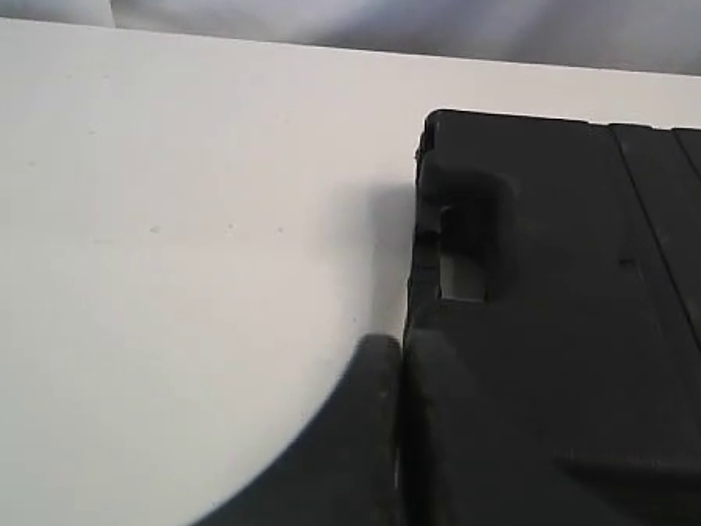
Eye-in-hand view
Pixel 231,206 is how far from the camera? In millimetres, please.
About 473 millimetres
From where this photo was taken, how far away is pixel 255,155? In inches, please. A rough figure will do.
About 21 inches
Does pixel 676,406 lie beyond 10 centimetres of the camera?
Yes
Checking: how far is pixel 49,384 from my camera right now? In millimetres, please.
About 359 millimetres
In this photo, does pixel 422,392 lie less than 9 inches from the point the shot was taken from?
Yes
